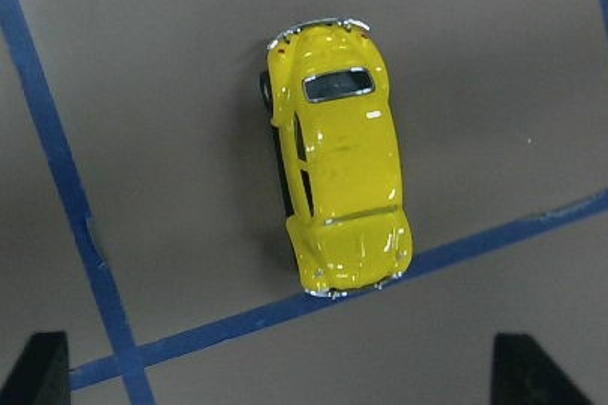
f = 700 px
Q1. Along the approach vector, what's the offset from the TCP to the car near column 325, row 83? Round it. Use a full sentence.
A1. The fingertips would draw even with the car near column 325, row 83 after a forward move of 0.10 m.

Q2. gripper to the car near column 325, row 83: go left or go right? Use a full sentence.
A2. In the photo, the car near column 325, row 83 is found to the right of the gripper.

